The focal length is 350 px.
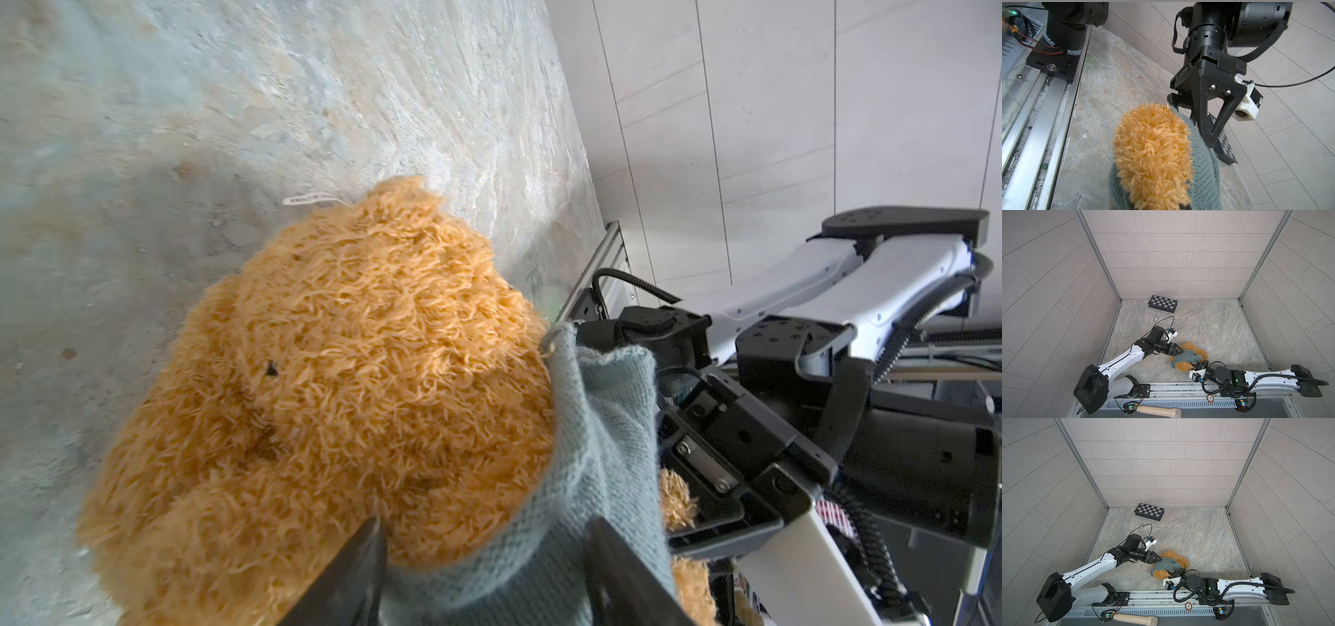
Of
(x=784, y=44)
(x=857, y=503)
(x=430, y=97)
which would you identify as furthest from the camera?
(x=784, y=44)

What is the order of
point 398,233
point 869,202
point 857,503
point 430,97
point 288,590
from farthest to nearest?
point 869,202, point 430,97, point 857,503, point 398,233, point 288,590

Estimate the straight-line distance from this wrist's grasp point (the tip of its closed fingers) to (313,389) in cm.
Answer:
6.2

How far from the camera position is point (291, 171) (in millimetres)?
206

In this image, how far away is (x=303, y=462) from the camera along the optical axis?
10.5 centimetres

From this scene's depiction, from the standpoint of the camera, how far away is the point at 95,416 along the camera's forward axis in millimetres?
140

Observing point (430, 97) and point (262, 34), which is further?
point (430, 97)

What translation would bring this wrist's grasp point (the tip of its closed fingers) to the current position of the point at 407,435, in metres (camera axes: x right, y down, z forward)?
(-0.022, -0.023, 0.009)

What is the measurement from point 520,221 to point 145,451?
1.177 feet

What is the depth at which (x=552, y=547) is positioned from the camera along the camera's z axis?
0.274ft

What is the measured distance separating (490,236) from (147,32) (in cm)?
25.5

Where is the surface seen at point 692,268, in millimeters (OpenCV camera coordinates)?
(397, -113, 659)

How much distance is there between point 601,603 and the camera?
78 mm

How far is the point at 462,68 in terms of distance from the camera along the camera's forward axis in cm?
33.8

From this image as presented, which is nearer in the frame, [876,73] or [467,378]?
[467,378]

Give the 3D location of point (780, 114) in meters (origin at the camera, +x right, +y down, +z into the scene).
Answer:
(0.418, -0.288, 0.490)

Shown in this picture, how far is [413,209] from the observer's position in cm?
12.5

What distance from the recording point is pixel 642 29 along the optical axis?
1.670 feet

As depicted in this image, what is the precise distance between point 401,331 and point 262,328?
0.150ft

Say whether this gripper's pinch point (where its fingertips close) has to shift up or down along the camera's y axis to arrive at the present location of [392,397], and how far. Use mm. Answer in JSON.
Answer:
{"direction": "up", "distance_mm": 33}

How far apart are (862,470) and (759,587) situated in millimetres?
82

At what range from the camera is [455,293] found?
4.53 inches

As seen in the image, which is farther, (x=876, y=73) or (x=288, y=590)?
(x=876, y=73)

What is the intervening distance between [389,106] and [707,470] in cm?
30.3

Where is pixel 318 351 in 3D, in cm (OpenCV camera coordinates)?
(-5.1, 0.5, 10.7)

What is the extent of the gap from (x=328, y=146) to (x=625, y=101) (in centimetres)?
53.1

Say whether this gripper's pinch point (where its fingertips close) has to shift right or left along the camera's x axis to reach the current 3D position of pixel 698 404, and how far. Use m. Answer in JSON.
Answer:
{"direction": "right", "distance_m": 0.116}
